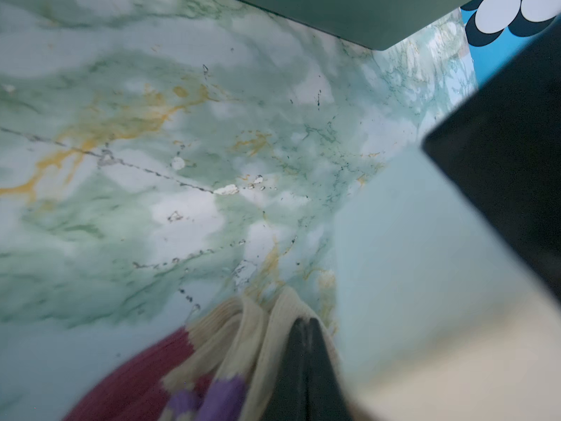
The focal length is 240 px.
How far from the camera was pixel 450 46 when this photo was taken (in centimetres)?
36.9

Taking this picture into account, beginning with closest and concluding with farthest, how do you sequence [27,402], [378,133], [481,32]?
[27,402]
[378,133]
[481,32]

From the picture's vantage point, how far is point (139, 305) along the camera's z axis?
0.291 ft

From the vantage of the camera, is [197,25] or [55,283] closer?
[55,283]

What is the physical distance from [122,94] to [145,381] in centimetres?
9.2

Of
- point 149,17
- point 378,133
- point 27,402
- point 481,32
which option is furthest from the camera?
point 481,32

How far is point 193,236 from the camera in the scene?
0.330 feet

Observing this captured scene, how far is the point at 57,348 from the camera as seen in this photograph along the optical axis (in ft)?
0.253

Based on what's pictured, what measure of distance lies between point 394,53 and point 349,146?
0.146 m

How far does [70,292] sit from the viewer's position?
0.261 ft

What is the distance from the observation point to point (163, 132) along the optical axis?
9.7cm

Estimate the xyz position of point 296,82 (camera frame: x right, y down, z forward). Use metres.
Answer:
(0.011, -0.075, 0.143)

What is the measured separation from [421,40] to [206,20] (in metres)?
0.307

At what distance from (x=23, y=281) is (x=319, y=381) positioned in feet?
0.281

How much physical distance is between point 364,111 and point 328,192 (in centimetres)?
8.2

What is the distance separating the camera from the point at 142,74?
9.5 cm

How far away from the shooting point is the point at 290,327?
8.8 cm

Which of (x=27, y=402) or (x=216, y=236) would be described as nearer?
(x=27, y=402)

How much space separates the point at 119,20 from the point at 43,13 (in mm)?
21

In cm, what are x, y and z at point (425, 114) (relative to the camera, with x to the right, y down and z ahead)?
(17.3, -10.7, 26.1)

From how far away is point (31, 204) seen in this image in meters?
0.076

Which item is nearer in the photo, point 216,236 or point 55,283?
point 55,283

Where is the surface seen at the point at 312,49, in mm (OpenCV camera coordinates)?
(22, -103, 154)
